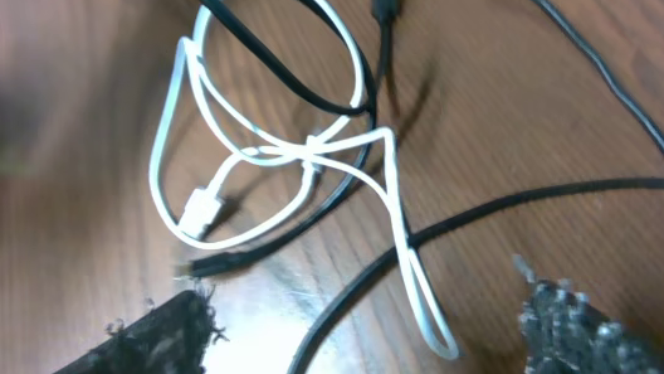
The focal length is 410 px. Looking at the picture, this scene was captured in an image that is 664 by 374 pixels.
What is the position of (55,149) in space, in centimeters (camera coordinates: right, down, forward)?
(-18.2, -2.5, 27.8)

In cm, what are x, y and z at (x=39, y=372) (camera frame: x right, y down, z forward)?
(-14.9, 9.4, 21.8)

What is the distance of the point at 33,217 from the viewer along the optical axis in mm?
261

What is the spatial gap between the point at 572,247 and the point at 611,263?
0.050ft

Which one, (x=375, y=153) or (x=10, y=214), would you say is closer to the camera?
(x=375, y=153)

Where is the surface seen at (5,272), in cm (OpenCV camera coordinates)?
(-19.1, 5.0, 25.1)

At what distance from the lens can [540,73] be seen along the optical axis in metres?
0.197

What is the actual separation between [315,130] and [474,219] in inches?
3.80

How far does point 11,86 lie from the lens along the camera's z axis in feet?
1.050

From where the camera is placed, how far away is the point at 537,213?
0.569 ft

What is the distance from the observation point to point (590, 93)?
0.186m

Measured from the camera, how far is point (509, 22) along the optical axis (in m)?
0.213

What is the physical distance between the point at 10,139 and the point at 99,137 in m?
0.079

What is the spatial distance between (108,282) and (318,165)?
13.0cm

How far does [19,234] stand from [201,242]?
0.423ft

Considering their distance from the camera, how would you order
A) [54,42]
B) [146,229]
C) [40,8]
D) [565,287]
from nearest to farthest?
[565,287], [146,229], [54,42], [40,8]

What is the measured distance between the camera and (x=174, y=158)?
0.245 meters

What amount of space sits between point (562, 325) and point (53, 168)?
0.986ft

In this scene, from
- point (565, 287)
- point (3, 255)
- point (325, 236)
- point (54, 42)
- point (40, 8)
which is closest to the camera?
point (565, 287)

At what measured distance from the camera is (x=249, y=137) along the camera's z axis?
23.5 centimetres

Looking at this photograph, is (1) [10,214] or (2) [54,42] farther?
(2) [54,42]

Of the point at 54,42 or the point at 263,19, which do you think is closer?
the point at 263,19

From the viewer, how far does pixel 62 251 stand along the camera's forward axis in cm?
24.4
